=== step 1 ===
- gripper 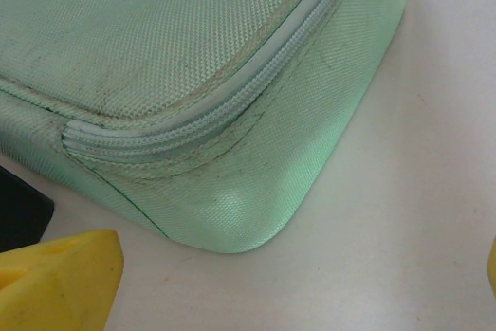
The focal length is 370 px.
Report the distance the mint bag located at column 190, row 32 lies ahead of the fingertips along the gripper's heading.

about 2.1in

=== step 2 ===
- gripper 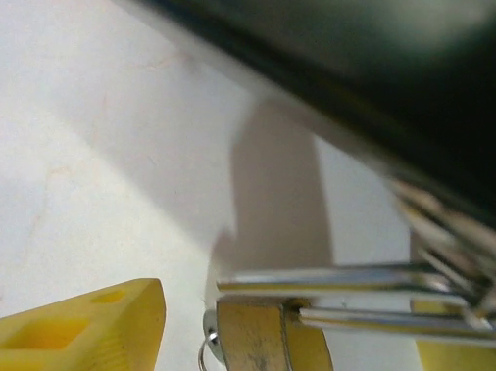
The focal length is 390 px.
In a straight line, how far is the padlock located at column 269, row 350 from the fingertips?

about 0.5in

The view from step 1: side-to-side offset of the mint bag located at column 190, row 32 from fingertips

left: 1.5in

